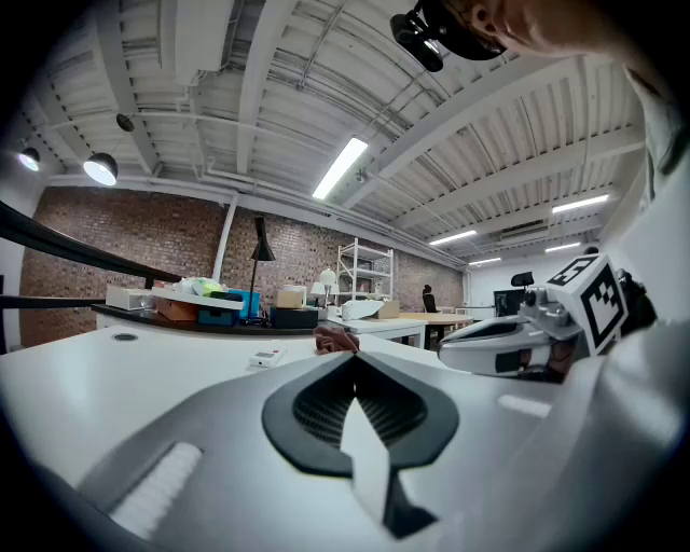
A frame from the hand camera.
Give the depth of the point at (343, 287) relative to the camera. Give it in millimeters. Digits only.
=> 3222
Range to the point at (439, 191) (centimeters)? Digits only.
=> 269.3
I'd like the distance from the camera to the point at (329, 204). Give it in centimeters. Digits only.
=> 279.2
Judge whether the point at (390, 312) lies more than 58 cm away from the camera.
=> Yes.
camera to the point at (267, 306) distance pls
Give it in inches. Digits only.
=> 98.5
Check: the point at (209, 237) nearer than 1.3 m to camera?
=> No.
